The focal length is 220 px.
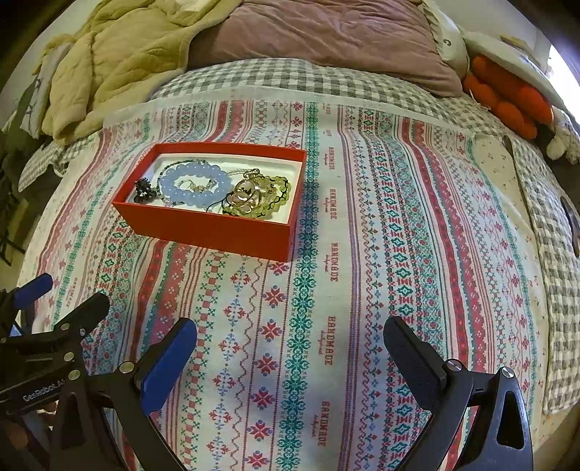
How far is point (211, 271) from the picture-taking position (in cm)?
19.7

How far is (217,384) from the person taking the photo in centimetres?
15.2

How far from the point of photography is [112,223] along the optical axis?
216 millimetres

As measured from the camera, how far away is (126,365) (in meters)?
0.061

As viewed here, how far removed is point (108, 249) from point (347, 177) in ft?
0.990

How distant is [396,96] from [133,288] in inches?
21.10

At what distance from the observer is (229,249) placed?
0.663 feet

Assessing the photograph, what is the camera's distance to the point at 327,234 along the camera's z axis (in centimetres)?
22.0

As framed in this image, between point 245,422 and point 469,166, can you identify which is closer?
point 245,422

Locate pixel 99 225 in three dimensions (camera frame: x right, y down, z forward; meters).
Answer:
(-0.255, -0.038, 0.215)

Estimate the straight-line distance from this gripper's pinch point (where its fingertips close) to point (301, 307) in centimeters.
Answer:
5.7

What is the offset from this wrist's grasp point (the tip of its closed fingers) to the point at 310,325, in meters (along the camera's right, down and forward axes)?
(0.015, 0.023, 0.049)

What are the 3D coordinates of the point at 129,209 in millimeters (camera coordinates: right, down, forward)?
(-156, -42, 171)

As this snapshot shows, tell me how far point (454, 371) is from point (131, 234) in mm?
298

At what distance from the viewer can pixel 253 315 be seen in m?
0.181

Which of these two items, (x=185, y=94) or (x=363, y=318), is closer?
(x=363, y=318)

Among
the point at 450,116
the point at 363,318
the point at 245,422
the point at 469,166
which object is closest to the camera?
the point at 245,422

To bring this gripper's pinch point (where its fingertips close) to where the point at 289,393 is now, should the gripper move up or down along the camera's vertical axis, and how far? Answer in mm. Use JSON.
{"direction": "down", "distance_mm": 74}

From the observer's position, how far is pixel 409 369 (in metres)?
0.077

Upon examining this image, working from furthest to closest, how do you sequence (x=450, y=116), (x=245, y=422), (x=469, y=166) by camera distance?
(x=450, y=116) > (x=469, y=166) > (x=245, y=422)

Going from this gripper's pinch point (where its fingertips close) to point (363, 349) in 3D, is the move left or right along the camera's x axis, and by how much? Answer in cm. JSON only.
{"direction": "right", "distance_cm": 5.8}

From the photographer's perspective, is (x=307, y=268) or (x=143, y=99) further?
(x=143, y=99)

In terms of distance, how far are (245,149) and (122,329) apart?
22.1 cm

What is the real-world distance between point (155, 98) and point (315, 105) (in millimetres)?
337

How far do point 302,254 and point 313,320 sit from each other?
0.063 meters

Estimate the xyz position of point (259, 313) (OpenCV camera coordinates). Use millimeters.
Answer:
(-27, 50, 182)

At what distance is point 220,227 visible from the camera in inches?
6.79
